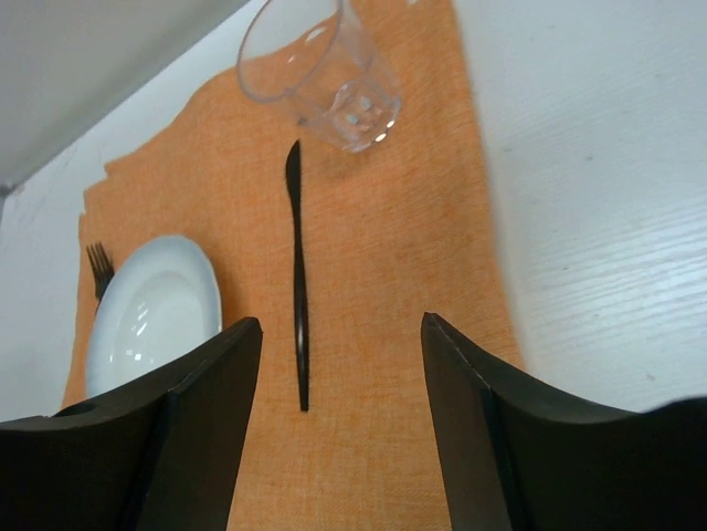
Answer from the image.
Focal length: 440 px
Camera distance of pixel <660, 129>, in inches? 8.8
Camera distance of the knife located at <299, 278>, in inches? 12.6
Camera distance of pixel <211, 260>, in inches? 14.5
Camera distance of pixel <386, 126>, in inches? 12.1
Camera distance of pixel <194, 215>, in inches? 15.5
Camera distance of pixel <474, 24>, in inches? 11.9
